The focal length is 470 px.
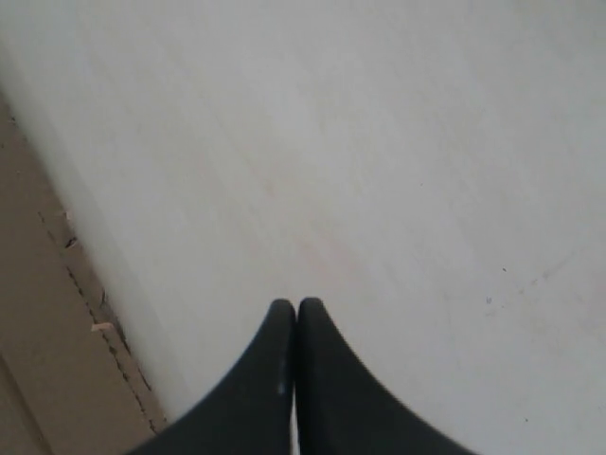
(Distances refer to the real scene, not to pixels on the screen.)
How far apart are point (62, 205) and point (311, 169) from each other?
0.171m

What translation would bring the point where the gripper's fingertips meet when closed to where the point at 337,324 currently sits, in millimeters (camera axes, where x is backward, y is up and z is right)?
(-209, -50, 26)

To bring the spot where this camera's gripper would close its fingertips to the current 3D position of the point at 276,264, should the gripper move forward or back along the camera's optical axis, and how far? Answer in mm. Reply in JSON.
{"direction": "forward", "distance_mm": 208}

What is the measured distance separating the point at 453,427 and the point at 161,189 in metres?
0.263

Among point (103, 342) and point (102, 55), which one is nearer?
point (103, 342)

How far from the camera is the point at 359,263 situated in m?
0.336

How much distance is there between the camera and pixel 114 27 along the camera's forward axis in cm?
33.2

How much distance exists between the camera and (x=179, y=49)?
33.6cm

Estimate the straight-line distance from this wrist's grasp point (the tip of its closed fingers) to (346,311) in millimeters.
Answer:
217

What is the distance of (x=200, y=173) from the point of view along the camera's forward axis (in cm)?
32.8

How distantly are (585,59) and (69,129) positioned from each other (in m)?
0.399

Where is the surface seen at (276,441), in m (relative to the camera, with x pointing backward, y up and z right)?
(-0.061, -0.030, -0.003)

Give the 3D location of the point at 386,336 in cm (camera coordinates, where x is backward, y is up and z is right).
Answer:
(-33.2, -9.0, 6.0)

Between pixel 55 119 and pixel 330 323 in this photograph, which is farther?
pixel 55 119

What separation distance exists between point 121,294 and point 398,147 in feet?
0.726

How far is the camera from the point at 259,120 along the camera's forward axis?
33.9 centimetres

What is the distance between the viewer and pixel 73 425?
272 mm

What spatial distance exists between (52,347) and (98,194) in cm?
10.0

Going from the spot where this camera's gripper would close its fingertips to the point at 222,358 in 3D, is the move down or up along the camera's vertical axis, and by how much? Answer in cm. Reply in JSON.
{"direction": "down", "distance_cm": 6.9}

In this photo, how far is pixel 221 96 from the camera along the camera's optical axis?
33.7 cm

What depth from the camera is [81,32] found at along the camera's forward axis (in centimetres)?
32.8

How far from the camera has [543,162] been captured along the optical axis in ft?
1.200

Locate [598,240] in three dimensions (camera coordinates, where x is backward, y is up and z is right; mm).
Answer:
(-364, -25, 230)

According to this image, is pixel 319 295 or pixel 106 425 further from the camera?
pixel 319 295

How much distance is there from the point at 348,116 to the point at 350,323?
5.96 inches

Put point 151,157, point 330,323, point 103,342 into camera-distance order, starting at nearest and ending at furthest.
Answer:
point 330,323, point 103,342, point 151,157

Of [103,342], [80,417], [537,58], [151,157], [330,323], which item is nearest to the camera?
[330,323]
